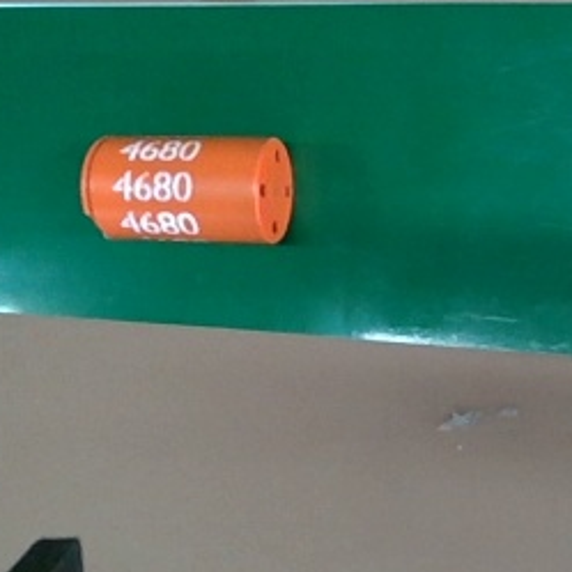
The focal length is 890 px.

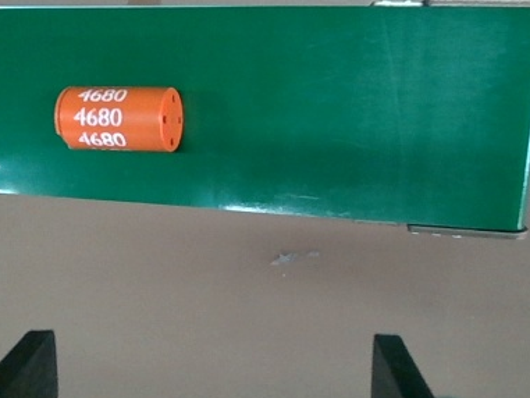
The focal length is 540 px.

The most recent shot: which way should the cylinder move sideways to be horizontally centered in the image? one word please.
Right.
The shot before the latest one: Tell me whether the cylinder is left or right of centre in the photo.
Left.
